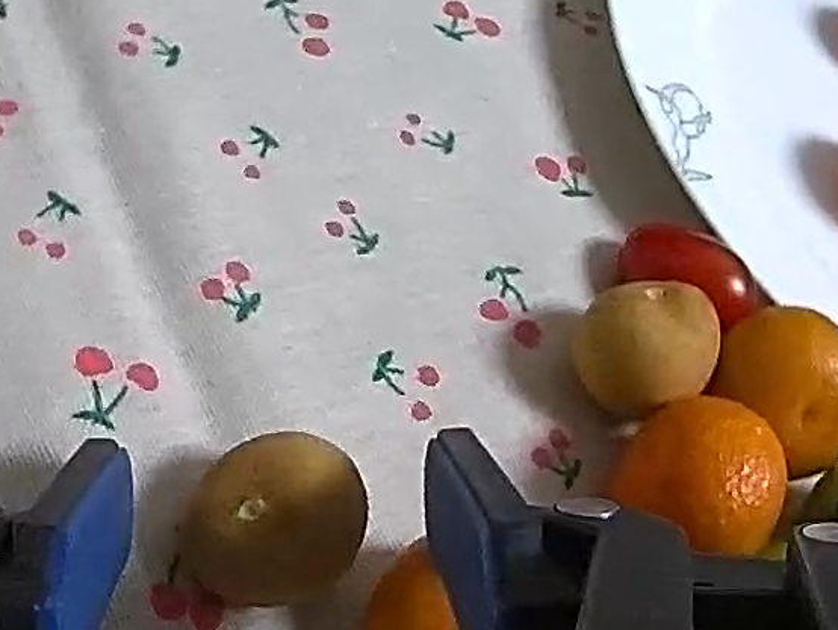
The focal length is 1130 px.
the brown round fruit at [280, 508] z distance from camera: 16 centimetres
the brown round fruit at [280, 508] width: 3 centimetres
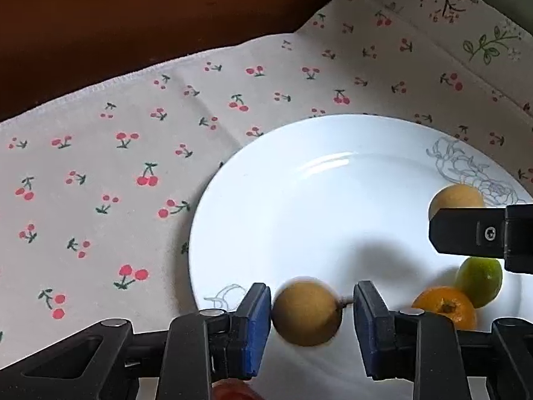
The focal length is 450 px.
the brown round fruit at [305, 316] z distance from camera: 14 centimetres
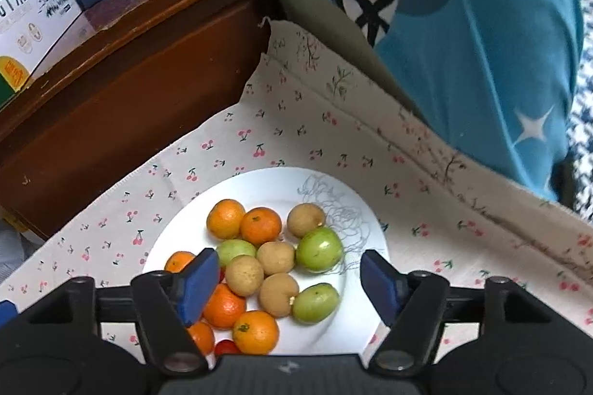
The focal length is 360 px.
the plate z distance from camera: 21 centimetres
